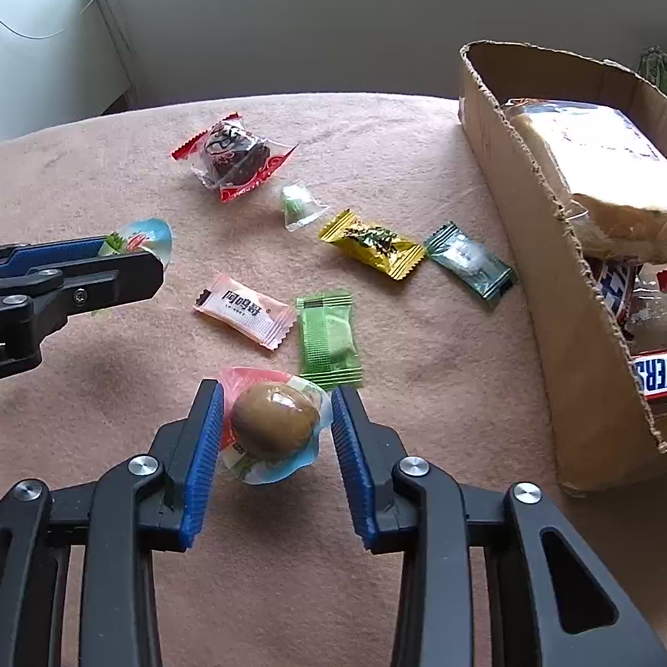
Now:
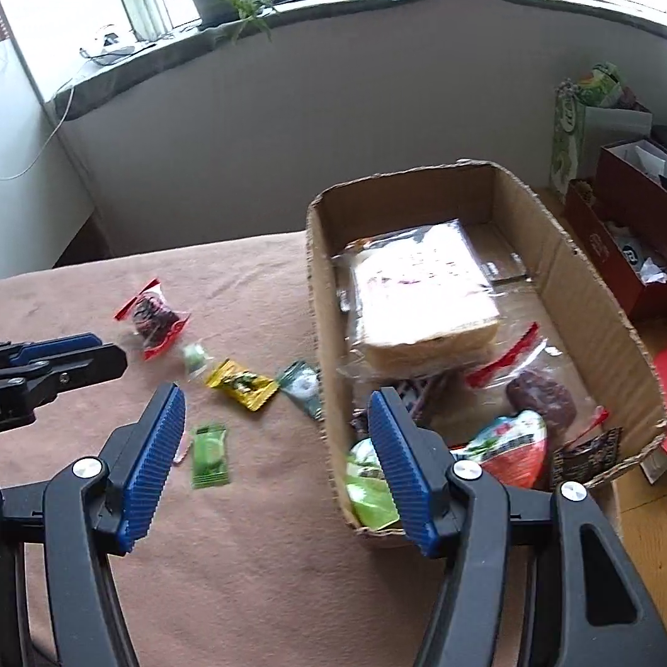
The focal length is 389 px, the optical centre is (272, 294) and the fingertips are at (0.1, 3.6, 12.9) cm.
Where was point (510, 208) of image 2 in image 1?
[653, 122]
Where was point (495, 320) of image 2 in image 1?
out of view
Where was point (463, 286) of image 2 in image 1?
[661, 169]
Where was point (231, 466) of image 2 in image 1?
[363, 360]
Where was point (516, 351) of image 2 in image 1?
out of view
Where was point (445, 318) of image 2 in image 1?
[656, 194]
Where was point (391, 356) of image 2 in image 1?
[610, 221]
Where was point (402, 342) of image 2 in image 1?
[627, 205]
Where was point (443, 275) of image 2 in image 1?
[637, 153]
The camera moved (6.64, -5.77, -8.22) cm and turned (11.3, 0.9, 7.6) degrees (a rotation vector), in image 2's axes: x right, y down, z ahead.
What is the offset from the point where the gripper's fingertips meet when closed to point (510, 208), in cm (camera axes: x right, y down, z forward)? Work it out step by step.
Same point in image 1: (653, 122)
Lens distortion: too large to triangulate
Depth by eye ≈ 26.9 cm
Right of the camera ≈ 19.4 cm
Down from the camera ≈ -7.0 cm
From the fingertips = (right, down, depth) - fingertips = (19.4, -7.0, 26.9) - (0.1, 3.6, 12.9) = (19.3, -10.6, 14.0) cm
Between the fingers? no
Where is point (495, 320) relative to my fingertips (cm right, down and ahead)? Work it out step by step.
Same point in image 1: out of view, so can't triangulate
Depth by eye ≈ 18.4 cm
Right of the camera ≈ 12.0 cm
Down from the camera ≈ 1.4 cm
From the fingertips = (right, down, depth) - fingertips = (12.0, 1.4, 18.4) - (0.1, 3.6, 12.9) = (11.9, -2.2, 5.5) cm
Between the fingers? no
